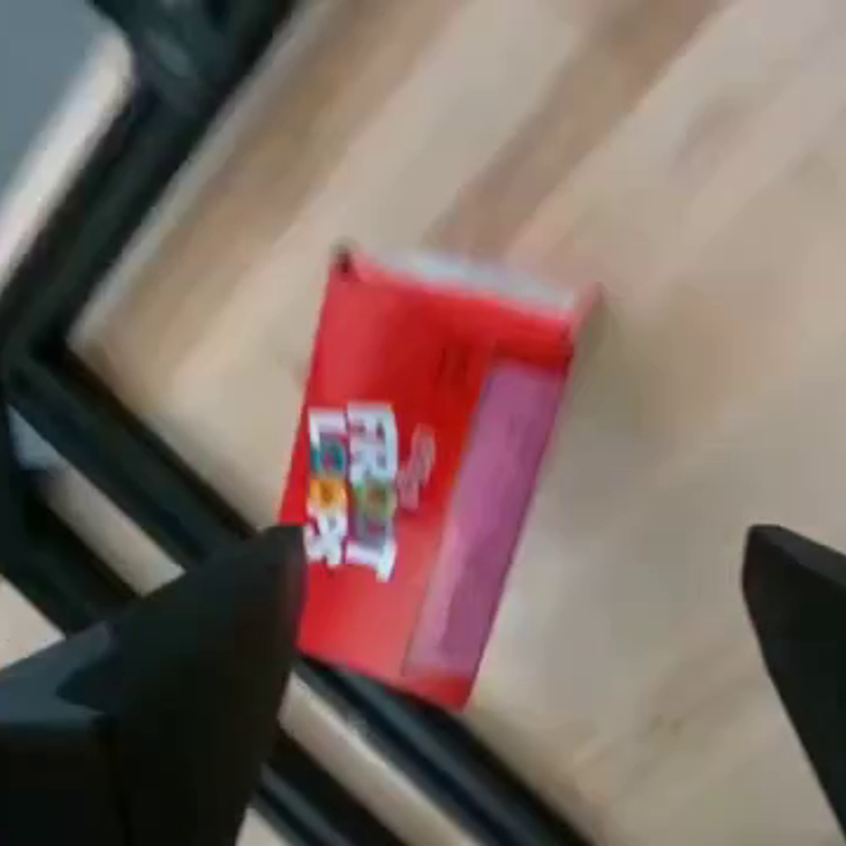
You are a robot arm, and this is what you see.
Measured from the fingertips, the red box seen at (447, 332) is four centimetres away.
